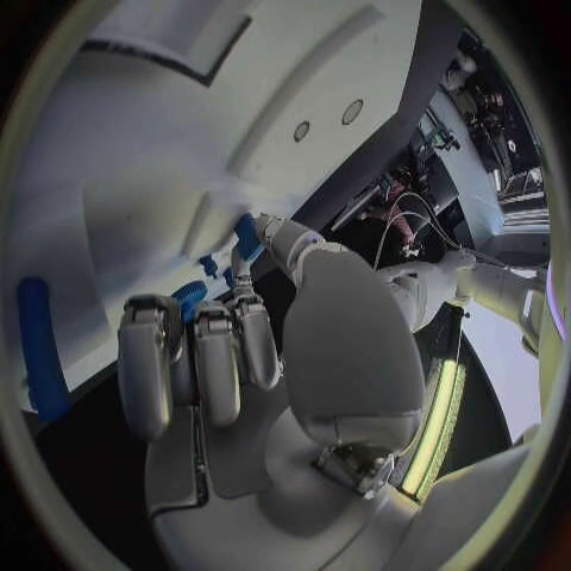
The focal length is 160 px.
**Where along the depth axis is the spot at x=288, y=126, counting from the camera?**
7.4 cm

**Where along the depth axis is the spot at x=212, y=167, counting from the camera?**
7.2 cm

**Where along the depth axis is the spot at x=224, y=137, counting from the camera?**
6.2 cm

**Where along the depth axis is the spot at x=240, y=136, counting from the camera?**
6.8 cm

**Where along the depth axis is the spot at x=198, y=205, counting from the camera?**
8.6 cm

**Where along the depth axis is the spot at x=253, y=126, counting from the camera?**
6.7 cm

